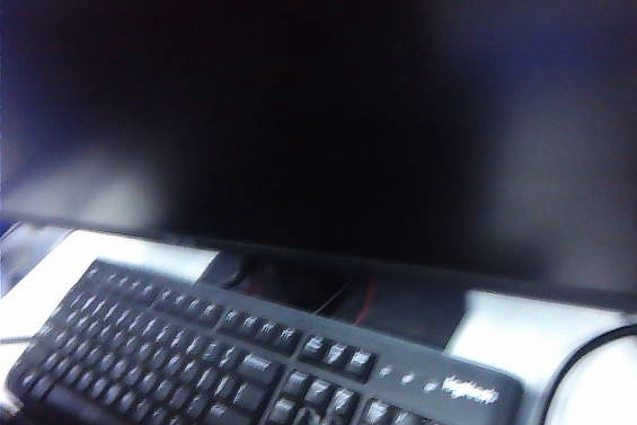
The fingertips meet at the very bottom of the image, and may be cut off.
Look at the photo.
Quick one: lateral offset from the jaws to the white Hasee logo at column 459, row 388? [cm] right 6.0cm
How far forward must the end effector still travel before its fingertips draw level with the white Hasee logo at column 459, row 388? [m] 0.144m
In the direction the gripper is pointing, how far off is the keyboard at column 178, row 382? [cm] 19.8cm
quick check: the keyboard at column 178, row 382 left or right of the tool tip left
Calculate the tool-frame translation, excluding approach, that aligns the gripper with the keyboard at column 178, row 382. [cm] left 13.6cm, down 22.4cm
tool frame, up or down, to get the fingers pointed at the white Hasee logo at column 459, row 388 down
